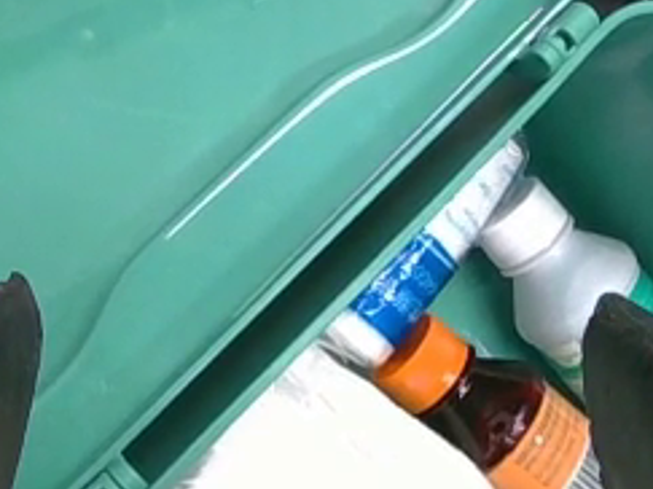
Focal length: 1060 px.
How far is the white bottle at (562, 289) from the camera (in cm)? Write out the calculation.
True span: about 4.2 cm
Opposite edges: (516, 324), (621, 245)
Span in the image = sqrt((621 - 516)^2 + (324 - 245)^2) = 131 px
Depth = focal length * true span / span in the image = 1060 * 4.2 / 131 = 34.0 cm
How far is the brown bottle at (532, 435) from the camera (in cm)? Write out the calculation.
True span: about 3.4 cm
Opposite edges: (489, 476), (568, 403)
Span in the image = sqrt((568 - 489)^2 + (476 - 403)^2) = 108 px
Depth = focal length * true span / span in the image = 1060 * 3.4 / 108 = 33.4 cm
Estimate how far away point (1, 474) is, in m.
0.134
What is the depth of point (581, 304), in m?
0.333
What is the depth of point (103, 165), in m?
0.247
